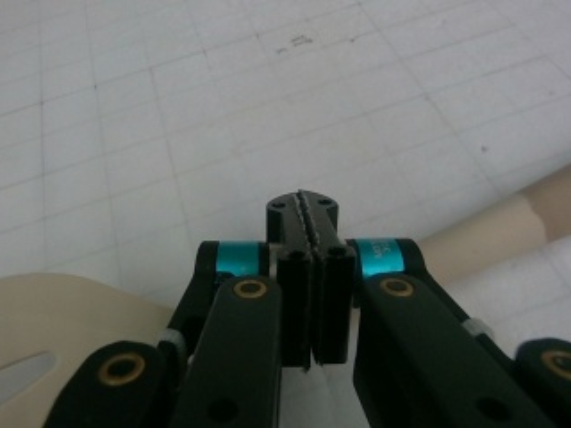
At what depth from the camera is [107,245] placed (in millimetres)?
119

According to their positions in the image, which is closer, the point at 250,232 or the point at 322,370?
the point at 322,370

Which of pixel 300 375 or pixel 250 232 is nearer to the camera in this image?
pixel 300 375

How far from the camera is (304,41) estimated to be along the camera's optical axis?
0.514ft

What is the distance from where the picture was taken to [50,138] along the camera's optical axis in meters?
0.143

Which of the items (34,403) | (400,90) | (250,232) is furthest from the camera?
(400,90)

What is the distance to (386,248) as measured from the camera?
0.081 m

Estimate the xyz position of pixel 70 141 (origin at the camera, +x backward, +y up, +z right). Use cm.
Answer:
(-14.1, 2.7, -8.2)

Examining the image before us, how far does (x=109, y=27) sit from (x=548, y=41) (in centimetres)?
18.3

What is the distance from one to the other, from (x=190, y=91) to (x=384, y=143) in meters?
0.076

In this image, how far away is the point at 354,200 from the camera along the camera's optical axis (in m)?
0.123

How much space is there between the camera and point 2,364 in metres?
0.086

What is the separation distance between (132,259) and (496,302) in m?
0.104

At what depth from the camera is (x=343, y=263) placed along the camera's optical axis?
0.244 feet

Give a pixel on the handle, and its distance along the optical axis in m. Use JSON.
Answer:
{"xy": [486, 236], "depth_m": 0.113}

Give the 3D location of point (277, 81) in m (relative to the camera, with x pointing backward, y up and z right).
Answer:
(-0.147, 0.051, -0.003)

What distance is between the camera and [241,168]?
0.129 metres
